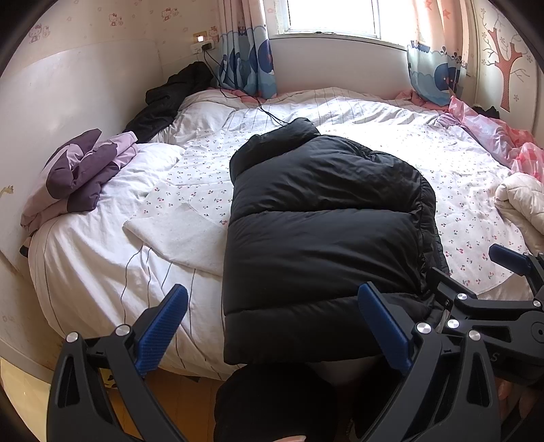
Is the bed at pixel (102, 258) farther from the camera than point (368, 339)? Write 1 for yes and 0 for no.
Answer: 1
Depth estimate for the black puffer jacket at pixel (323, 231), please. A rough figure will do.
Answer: 20 cm
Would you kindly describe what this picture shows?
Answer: A black quilted jacket lies on a bed with pale, patterned bedding in a bedroom, with dark robotic gripper parts in the foreground and other fabrics around the bed.
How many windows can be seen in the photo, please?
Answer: One window
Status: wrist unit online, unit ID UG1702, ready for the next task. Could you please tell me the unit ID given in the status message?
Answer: UG1702
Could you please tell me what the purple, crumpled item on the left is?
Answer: A piece of folded fabric or clothing
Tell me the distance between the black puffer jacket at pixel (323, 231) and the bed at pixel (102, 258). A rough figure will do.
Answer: 38 cm
